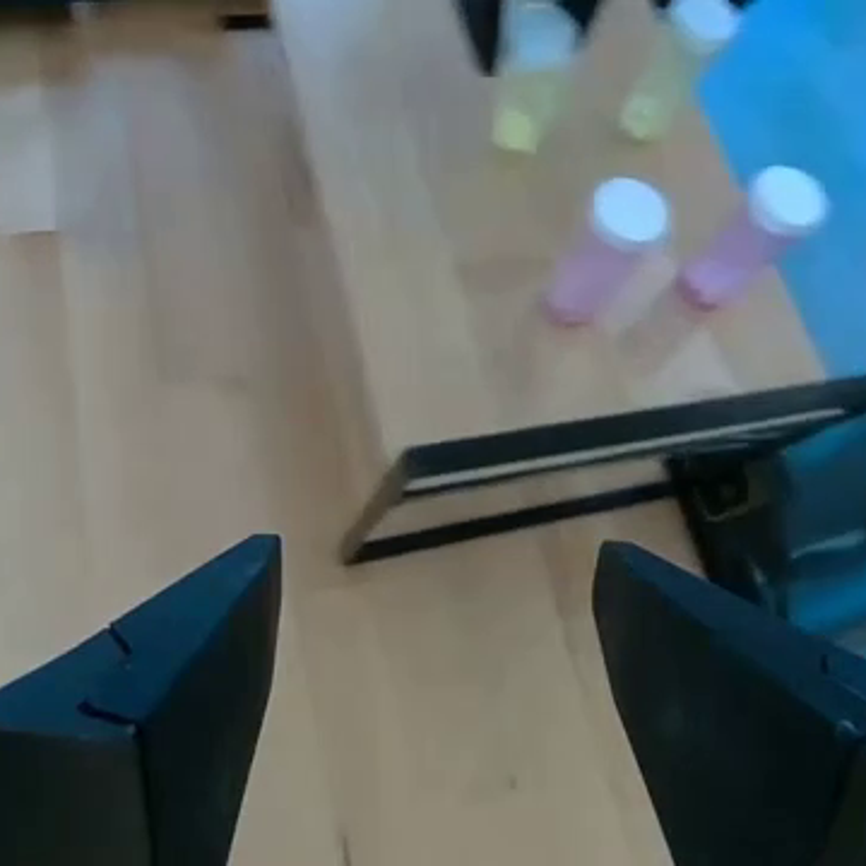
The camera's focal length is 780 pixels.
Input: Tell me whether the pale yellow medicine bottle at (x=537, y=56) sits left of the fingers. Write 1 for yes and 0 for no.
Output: 0
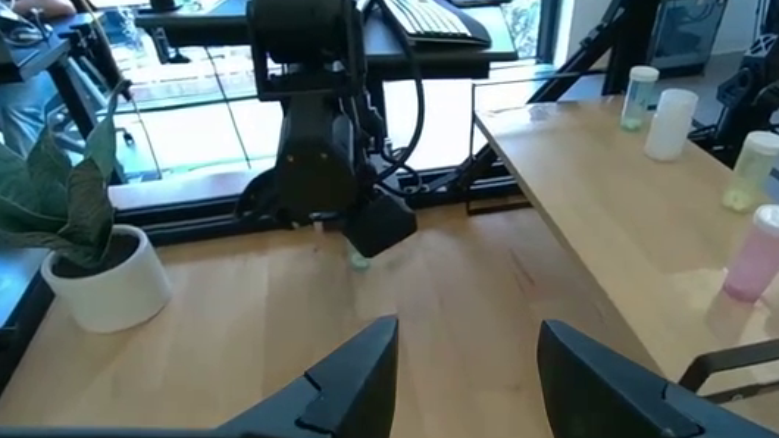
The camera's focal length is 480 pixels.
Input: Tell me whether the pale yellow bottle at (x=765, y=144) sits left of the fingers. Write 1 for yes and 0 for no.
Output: 0
